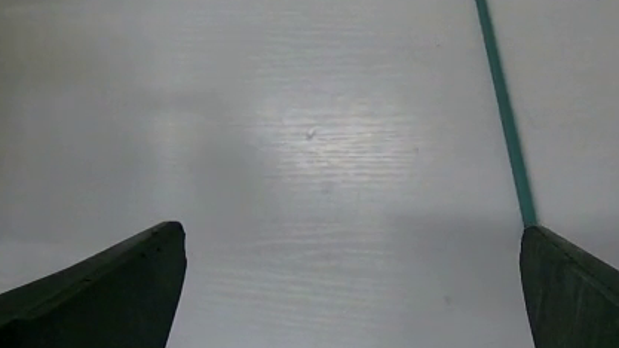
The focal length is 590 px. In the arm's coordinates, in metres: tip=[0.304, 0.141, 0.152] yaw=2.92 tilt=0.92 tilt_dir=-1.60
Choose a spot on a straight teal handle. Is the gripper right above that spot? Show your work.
Straight teal handle: pixel (515, 153)
Where the gripper would land: (431, 211)
Gap right in the picture ≈ 0.041 m
Gap up in the picture ≈ 0.028 m
Picture right, in the arm's axes = (cos(yaw), sin(yaw)) = (cos(2.92), sin(2.92)) = (-0.976, 0.220)
Picture up, in the arm's axes = (-sin(yaw), cos(yaw)) = (-0.220, -0.976)
Move = gap right × picture right + gap up × picture up = 0.041 × (-0.976, 0.220) + 0.028 × (-0.220, -0.976) = (-0.046, -0.018) m
Target = tip + move = (0.304, 0.141) + (-0.046, -0.018) = (0.258, 0.123) m
Length of the move = √((-0.046)² + (-0.018)²) = 0.049 m
Lined up (within 0.02 m)? 0.049 ≥ 0.02, so no
